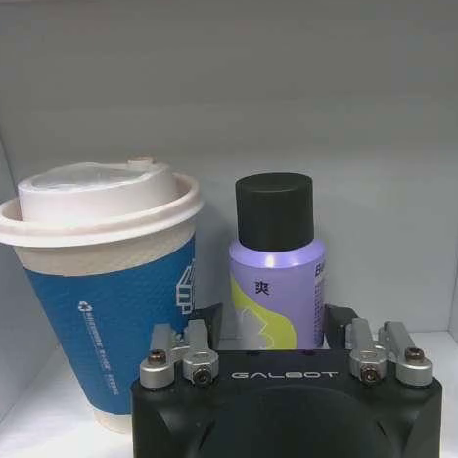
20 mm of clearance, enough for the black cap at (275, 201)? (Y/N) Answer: N
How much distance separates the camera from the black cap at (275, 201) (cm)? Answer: 16.1 cm
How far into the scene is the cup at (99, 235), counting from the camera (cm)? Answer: 14.3 cm
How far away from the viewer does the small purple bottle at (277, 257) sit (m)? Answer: 0.164 m
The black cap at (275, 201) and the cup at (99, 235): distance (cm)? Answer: 7.0 cm
